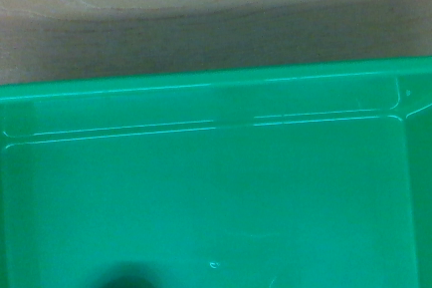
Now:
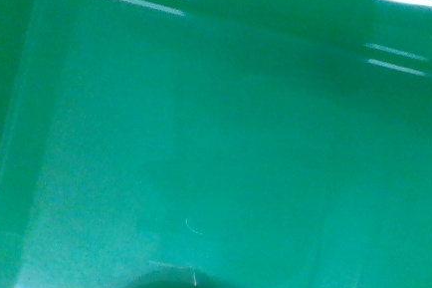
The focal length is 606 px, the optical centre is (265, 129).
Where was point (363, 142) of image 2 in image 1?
[181, 168]
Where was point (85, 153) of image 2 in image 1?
[49, 220]
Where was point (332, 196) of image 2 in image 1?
[175, 200]
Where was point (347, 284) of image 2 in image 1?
[197, 240]
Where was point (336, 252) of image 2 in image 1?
[186, 226]
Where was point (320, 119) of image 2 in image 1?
[156, 165]
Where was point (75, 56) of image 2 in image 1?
[30, 175]
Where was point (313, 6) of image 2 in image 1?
[124, 118]
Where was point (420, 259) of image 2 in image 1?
[228, 216]
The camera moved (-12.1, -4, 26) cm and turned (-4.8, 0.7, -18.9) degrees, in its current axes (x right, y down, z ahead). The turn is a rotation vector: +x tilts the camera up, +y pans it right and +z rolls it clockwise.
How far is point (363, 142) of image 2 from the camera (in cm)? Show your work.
Match in image 1: (181, 168)
Lens distortion: small
Corrected for the turn = (181, 168) rotated by (4.8, -0.7, 18.9) degrees = (174, 88)
Disparity in x = 174 − 363 = -189 px
Pixels from centre = 174 − 265 = -91 px
Depth = (focal length × move right − pixels from centre × move ahead) ÷ disparity = (606 × (-12.1) − (-91) × 26) ÷ (-189) = (-7332.6 − (-2366)) ÷ (-189) = -4966.6 ÷ (-189) = 26.3 cm
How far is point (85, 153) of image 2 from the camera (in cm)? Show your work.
Match in image 1: (49, 220)
Lens distortion: small
Corrected for the turn = (49, 220) rotated by (4.8, -0.7, 18.9) degrees = (32, 94)
Disparity in y = 94 − 153 = -59 px
Pixels from centre = 94 − 129 = -35 px
Depth = (focal length × move down − pixels from centre × move ahead) ÷ disparity = (606 × (-4) − (-35) × 26) ÷ (-59) = (-2424 − (-910)) ÷ (-59) = -1514 ÷ (-59) = 25.7 cm
